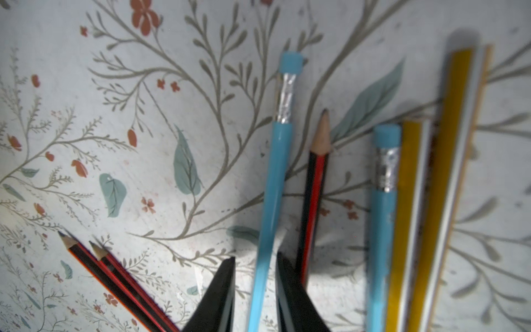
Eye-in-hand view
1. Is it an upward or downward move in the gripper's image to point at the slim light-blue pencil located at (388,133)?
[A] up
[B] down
A
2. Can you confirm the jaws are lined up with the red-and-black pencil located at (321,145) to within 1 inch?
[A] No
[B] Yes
A
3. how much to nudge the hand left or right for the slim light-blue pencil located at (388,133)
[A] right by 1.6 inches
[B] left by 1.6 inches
A
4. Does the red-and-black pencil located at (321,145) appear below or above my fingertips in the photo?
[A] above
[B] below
A
